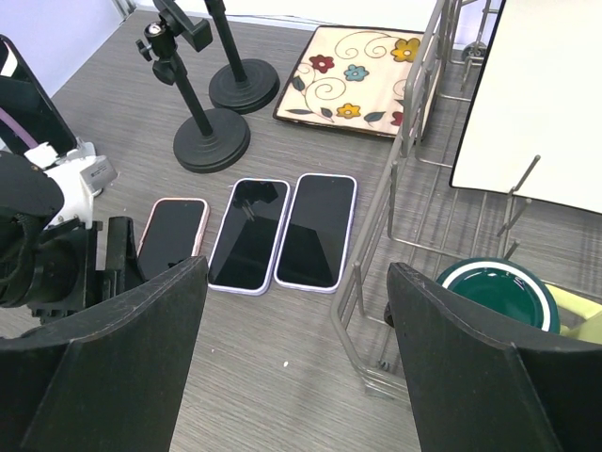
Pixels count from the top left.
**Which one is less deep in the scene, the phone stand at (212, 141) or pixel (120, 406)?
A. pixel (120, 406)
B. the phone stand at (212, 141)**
A.

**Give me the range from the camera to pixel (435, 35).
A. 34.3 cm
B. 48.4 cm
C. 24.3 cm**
A.

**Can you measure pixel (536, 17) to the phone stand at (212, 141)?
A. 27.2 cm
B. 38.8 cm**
B.

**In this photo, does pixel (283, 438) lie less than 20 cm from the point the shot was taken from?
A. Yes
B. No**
B.

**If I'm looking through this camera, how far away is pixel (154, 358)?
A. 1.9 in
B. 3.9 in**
B.

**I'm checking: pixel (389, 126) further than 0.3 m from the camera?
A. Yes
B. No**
A.

